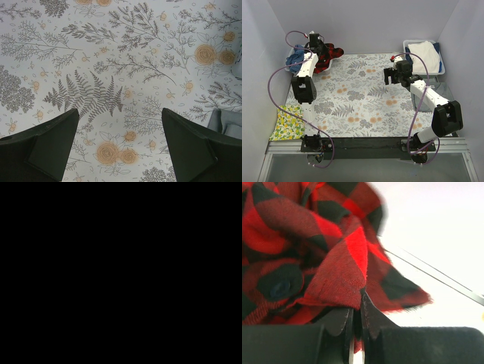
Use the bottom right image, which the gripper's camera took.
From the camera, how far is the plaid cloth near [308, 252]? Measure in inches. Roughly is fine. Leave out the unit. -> 5
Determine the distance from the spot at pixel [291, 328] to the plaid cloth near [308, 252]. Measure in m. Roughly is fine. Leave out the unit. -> 0.11
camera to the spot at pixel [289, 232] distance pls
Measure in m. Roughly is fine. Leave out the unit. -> 0.13
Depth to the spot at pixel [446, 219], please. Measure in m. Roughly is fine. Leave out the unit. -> 0.28
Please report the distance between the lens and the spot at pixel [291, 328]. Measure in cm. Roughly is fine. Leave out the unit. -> 3
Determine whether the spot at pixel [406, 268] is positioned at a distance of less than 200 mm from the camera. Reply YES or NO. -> NO
